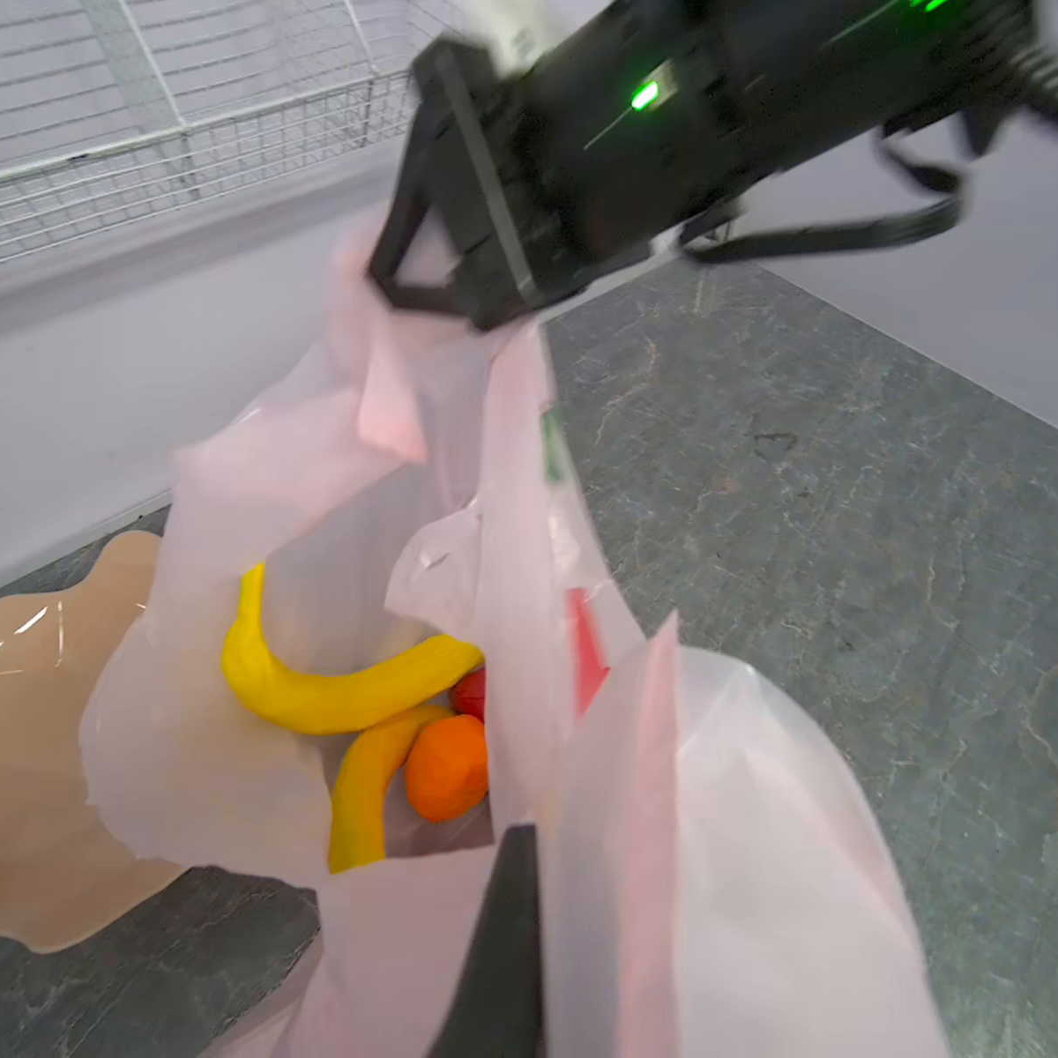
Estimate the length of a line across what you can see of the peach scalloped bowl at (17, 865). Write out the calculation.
Physical size ≈ 22.1 cm
Opposite edges: (9, 597), (34, 951)
Size in pixels = sqrt((34 - 9)^2 + (951 - 597)^2) = 355 px
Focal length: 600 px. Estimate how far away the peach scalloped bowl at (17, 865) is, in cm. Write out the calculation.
Distance = focal length * physical size / size in pixels = 600 * 22.1 / 355 = 37.4 cm
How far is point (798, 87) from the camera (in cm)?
13.5
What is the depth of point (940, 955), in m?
0.34
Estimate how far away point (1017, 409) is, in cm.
60.1
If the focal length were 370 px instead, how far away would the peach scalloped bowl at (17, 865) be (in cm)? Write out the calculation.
Distance = focal length * physical size / size in pixels = 370 * 22.1 / 355 = 23.0 cm
